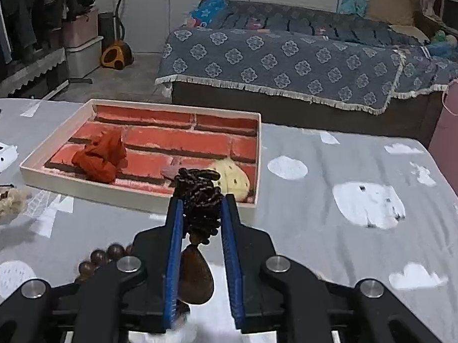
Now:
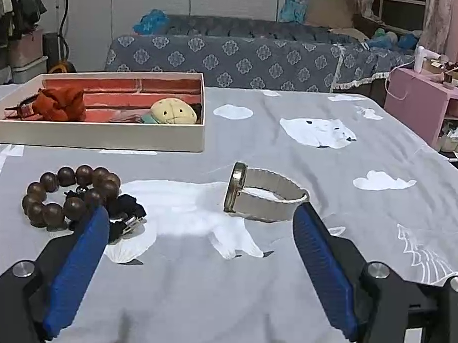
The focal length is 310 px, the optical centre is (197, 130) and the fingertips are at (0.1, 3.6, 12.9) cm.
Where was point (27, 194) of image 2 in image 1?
[79, 275]
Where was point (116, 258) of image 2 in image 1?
out of view
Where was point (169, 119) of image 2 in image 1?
[222, 190]
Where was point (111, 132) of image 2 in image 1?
[161, 200]
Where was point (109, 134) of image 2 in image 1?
[159, 201]
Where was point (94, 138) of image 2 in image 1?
[144, 202]
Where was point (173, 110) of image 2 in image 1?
[227, 180]
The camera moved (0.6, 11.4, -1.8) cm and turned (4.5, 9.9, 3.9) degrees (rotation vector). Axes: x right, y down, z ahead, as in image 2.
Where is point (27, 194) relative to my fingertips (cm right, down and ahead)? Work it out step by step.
In image 1: (79, 275)
Lens distortion: too large to triangulate
Depth ≈ 25.0 cm
Right of the camera ≈ -15.6 cm
Down from the camera ≈ 5.9 cm
Offset = (right, down, depth) - fingertips = (-15.6, 5.9, 25.0) - (0.1, 3.6, 12.9) = (-15.7, 2.3, 12.1) cm
Between the fingers? no
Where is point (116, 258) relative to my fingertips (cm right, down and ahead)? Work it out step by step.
In image 1: out of view, so can't triangulate
Depth ≈ 20.7 cm
Right of the camera ≈ -5.9 cm
Down from the camera ≈ 9.4 cm
Offset = (right, down, depth) - fingertips = (-5.9, 9.4, 20.7) - (0.1, 3.6, 12.9) = (-6.0, 5.8, 7.8) cm
Between the fingers? no
